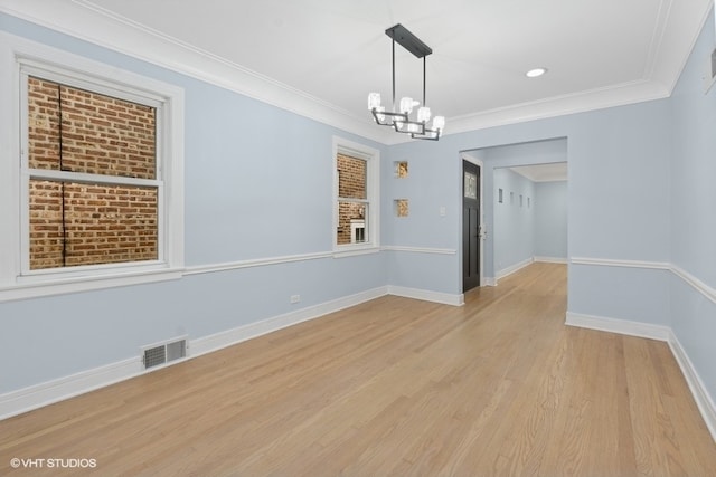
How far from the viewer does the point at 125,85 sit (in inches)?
102

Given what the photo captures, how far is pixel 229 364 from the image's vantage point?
2.87 m

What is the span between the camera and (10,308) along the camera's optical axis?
2096 millimetres

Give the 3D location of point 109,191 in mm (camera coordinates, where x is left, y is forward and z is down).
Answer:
(2788, 3695, -526)

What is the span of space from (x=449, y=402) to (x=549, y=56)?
3.07 m

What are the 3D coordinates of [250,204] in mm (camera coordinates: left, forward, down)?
(1139, 3480, -354)

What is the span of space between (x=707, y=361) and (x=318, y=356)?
2780mm

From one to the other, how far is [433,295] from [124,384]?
3.98 m

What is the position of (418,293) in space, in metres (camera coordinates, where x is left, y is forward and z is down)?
(-0.98, 5.32, 0.88)

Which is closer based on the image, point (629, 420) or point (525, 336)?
point (629, 420)

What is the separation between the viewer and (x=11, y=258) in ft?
6.91

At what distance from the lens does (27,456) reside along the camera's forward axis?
1728mm

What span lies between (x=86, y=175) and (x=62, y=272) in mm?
719

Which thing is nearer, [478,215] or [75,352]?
[75,352]

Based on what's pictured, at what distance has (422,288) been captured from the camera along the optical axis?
17.3 ft

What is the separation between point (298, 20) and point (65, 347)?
2888 mm

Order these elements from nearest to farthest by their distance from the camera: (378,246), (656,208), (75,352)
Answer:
(75,352), (656,208), (378,246)

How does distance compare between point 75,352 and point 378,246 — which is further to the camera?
point 378,246

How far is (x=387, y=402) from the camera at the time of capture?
2.26 m

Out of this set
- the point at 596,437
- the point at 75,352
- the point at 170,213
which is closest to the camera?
the point at 596,437

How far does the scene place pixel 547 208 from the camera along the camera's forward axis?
10.4 metres

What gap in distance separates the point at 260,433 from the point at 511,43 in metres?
3.43

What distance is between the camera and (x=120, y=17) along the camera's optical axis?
2.42m
